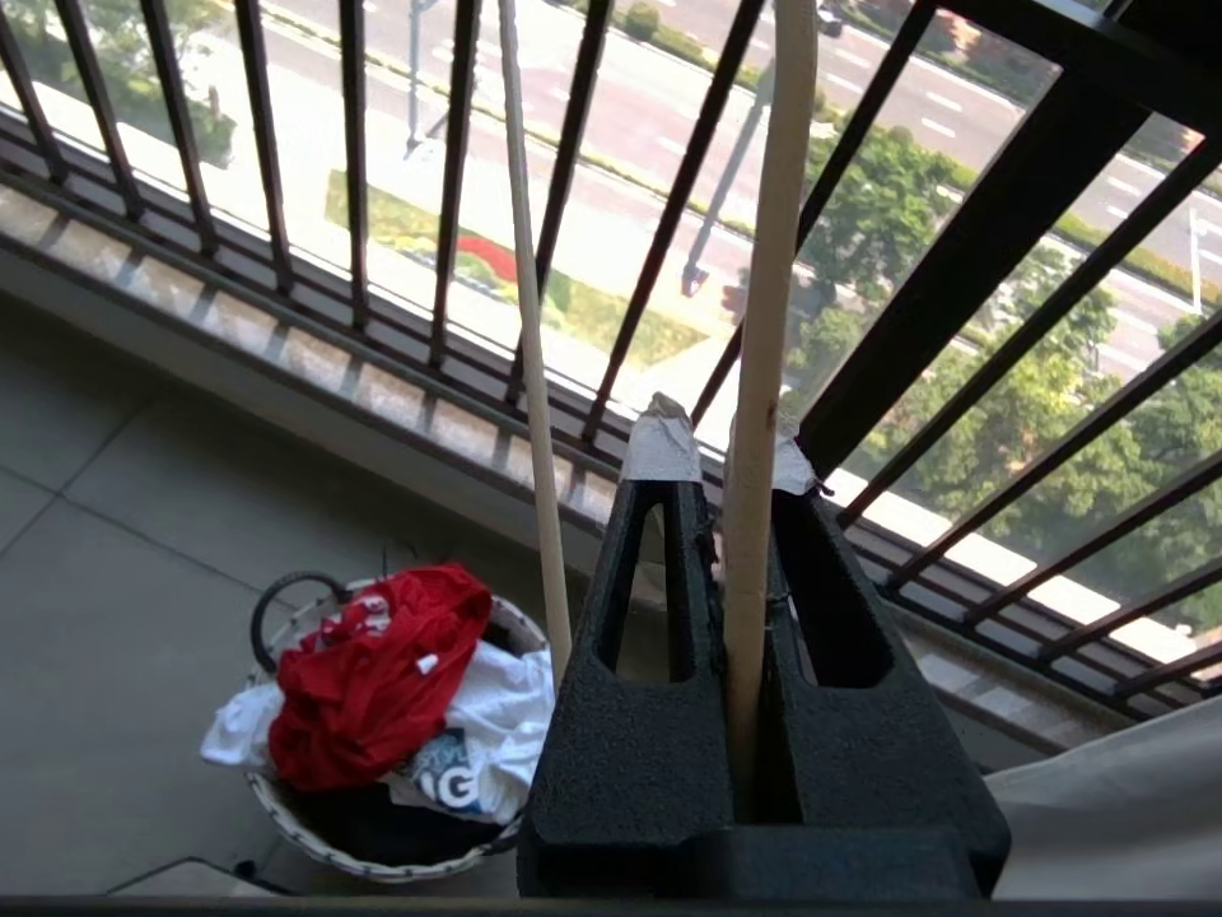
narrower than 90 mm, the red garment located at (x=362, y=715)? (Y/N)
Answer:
N
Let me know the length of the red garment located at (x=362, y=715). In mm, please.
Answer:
294 mm
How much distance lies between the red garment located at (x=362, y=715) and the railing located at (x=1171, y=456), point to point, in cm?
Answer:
90.9 cm
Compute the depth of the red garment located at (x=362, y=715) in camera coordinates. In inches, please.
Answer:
34.2 in
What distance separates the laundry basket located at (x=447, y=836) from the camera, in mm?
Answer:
919 mm
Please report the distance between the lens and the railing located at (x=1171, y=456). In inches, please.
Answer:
35.4 in
